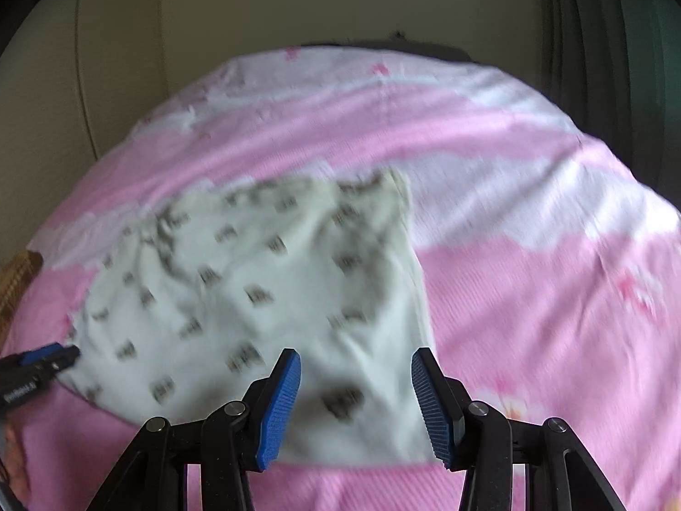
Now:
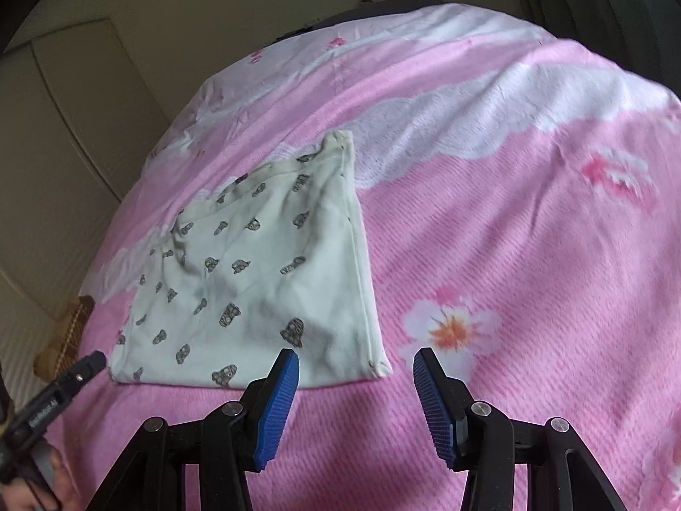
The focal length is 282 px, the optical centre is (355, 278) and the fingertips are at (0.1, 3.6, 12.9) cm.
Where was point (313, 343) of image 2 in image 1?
[374, 422]
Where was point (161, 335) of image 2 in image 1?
[127, 349]
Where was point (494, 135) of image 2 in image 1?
[551, 231]
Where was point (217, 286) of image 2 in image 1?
[220, 311]
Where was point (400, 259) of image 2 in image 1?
[458, 338]
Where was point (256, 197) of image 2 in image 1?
[282, 212]
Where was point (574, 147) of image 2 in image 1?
[612, 261]
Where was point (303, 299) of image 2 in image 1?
[367, 370]
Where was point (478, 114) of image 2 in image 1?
[539, 204]
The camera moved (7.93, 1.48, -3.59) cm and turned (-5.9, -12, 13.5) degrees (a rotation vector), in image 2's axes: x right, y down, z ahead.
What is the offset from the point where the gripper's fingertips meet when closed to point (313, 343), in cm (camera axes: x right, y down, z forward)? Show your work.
Match in image 1: (374, 422)
Lens distortion: noticeable, but triangulation still works here
With the camera's turn undone = (374, 422) rotated by (5.9, 12, -13.5) degrees = (463, 378)
Parallax in x = 463 − 313 = 150 px
Pixels from centre = 463 − 355 = 108 px
Depth = (focal length × move right − pixels from centre × move ahead) ÷ parallax = (282 × 7.93 − 108 × (-3.59)) ÷ 150 = (2236.26 − (-387.72)) ÷ 150 = 2623.98 ÷ 150 = 17.5 cm
Right of the camera ≈ -2.7 cm
Down from the camera ≈ 4.2 cm
Offset = (right, down, depth) − fingertips = (-2.7, 4.2, 17.5) − (0.1, 3.6, 12.9) = (-2.8, 0.6, 4.6) cm
Between the fingers? no
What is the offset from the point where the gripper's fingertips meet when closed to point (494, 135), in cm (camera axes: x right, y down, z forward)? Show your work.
Match in image 1: (551, 231)
Lens distortion: too large to triangulate
Depth ≈ 19.5 cm
Right of the camera ≈ 11.8 cm
Down from the camera ≈ -12.0 cm
Offset = (right, down, depth) − fingertips = (11.8, -12.0, 19.5) − (0.1, 3.6, 12.9) = (11.7, -15.6, 6.6) cm
Between the fingers? no
